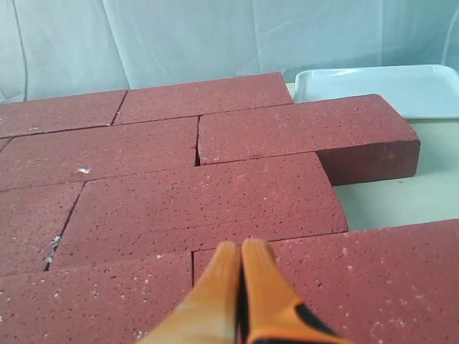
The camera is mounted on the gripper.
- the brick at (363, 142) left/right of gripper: right
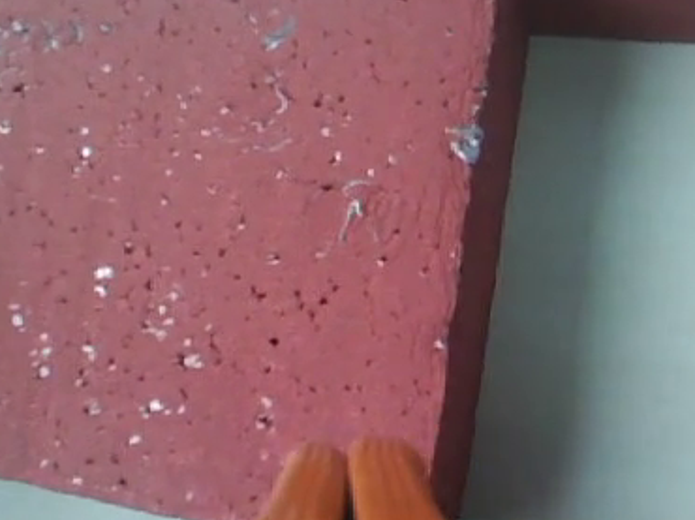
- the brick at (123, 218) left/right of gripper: left
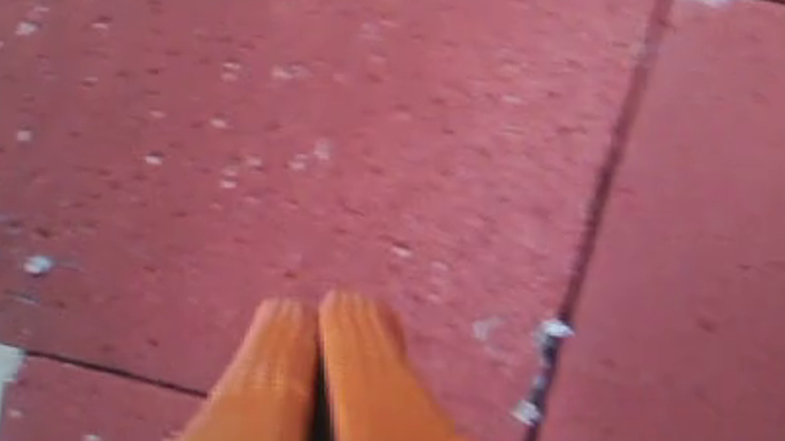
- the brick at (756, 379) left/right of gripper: right
